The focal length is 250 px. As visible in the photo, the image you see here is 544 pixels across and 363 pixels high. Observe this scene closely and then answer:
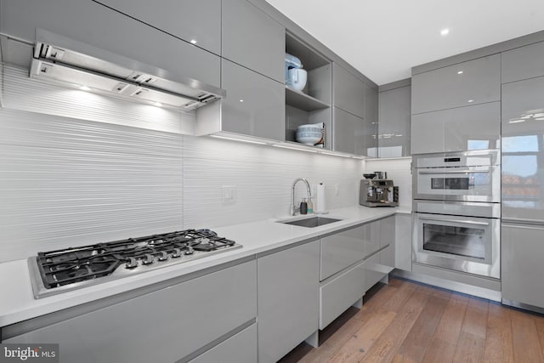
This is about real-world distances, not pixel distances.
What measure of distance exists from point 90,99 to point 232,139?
854mm

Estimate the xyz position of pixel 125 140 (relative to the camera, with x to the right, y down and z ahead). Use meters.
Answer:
(-0.79, -0.22, 1.34)

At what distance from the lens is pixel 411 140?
113 inches

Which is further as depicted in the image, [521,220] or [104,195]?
[521,220]

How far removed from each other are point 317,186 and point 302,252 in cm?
116

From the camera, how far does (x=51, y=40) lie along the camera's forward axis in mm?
794

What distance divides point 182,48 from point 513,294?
3.33m

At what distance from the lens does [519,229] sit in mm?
2238

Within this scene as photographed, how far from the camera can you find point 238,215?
190 cm

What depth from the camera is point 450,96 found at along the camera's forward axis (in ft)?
8.63

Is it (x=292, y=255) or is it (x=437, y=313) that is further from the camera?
(x=437, y=313)

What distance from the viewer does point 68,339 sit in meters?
0.72

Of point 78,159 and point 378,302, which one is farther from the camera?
point 378,302

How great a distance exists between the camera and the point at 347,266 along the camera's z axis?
2010 mm

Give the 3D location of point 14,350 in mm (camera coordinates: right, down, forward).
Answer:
(-674, 442, 647)

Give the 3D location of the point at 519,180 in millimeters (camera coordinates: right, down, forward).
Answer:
(2230, -8, 2229)

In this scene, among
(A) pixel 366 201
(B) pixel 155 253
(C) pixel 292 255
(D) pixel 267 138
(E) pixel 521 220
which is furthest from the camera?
(A) pixel 366 201

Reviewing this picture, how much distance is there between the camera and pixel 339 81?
99.1 inches

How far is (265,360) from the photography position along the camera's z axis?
135cm

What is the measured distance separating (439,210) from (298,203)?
1567 mm

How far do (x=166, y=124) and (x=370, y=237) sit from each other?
6.54 feet

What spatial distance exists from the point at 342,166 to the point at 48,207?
2787 mm

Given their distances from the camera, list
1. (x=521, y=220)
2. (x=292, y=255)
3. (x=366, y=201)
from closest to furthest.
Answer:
1. (x=292, y=255)
2. (x=521, y=220)
3. (x=366, y=201)
